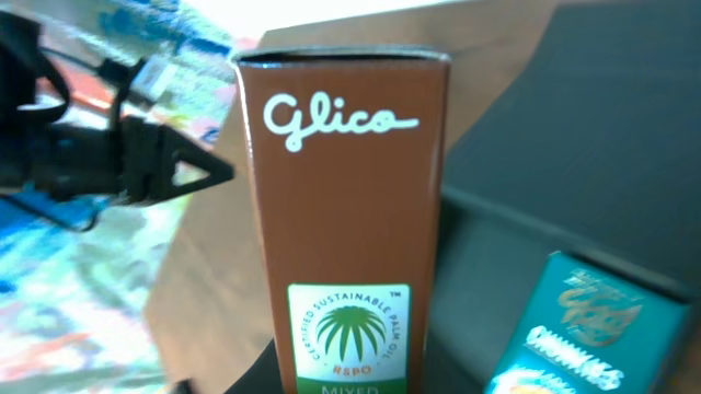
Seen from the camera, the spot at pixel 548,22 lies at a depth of 15.1 inches.
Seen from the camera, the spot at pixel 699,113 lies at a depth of 10.0 inches.
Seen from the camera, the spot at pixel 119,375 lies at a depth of 48.6 inches.
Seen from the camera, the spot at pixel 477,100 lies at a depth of 16.3 inches.
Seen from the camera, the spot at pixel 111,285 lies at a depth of 44.0 inches.
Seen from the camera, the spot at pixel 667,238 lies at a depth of 8.2 inches.
